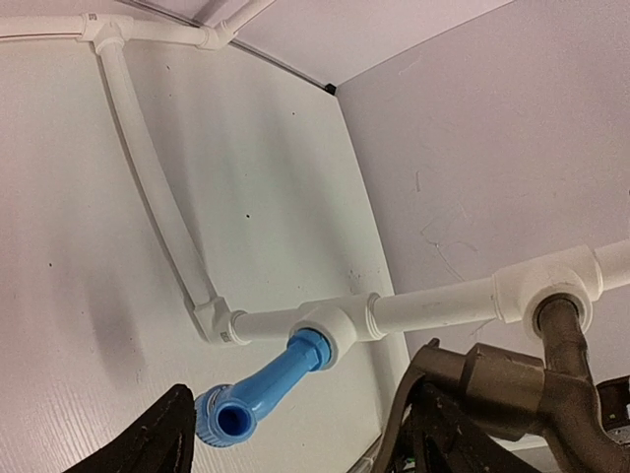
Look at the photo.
Q1. If I'm looking through this camera, how far away is the surface at (581,76)? Round it.
A1. 46 cm

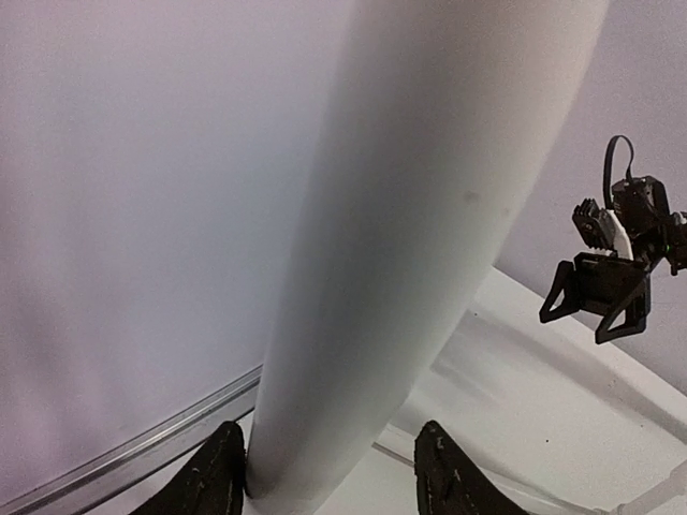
Q2. If I'm looking through this camera, how far away is the surface at (204,45)? Round it.
A2. 18 cm

